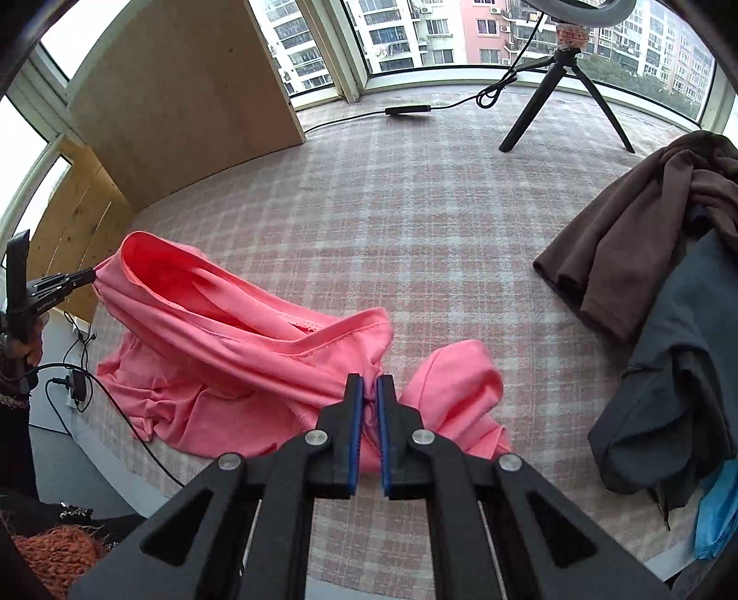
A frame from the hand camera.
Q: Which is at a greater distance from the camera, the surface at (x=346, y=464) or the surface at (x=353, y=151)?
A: the surface at (x=353, y=151)
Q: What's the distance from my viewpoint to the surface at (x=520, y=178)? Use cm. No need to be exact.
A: 27 centimetres
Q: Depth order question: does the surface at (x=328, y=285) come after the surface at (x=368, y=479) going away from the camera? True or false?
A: true
